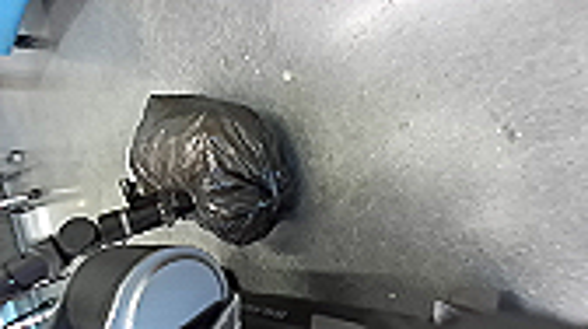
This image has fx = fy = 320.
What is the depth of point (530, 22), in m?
0.355
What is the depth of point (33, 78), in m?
1.583
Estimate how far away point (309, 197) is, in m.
0.585
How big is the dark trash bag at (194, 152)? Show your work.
Physical span ≈ 29.0 cm
Opposite edges: (141, 126), (285, 198)
Span in the image = √((285 - 141)² + (198 - 126)²) = 161 px
